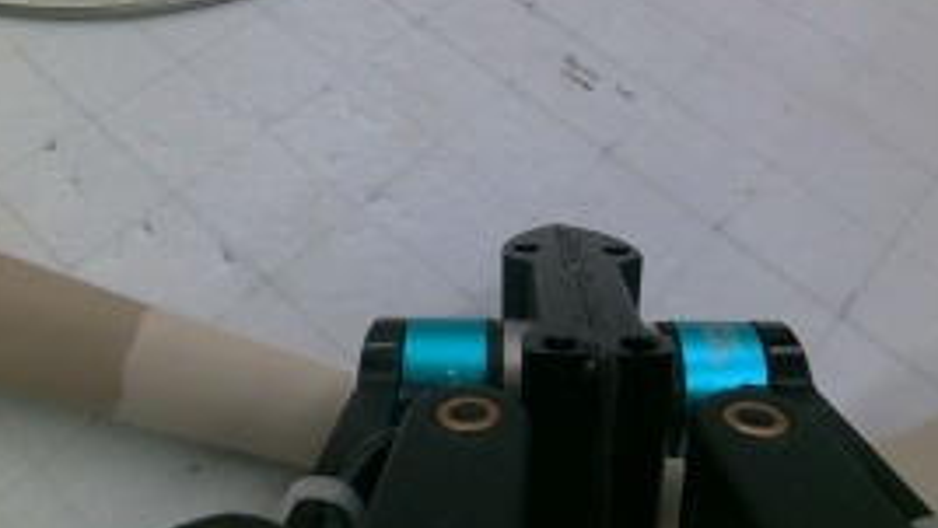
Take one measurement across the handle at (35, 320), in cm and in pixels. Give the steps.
Physical size ≈ 1.8 cm
Endpoints: (11, 393), (52, 271)
Size in pixels = sqrt((52 - 11)^2 + (393 - 271)^2) = 129 px
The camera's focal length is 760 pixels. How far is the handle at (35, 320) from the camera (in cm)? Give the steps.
Distance from the camera = focal length * physical size / size in pixels = 760 * 1.8 / 129 = 10.6 cm
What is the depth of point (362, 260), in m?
0.123
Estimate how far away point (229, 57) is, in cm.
14.4
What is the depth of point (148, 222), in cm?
12.4
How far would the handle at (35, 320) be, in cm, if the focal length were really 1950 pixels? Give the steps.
Distance from the camera = focal length * physical size / size in pixels = 1950 * 1.8 / 129 = 27.2 cm
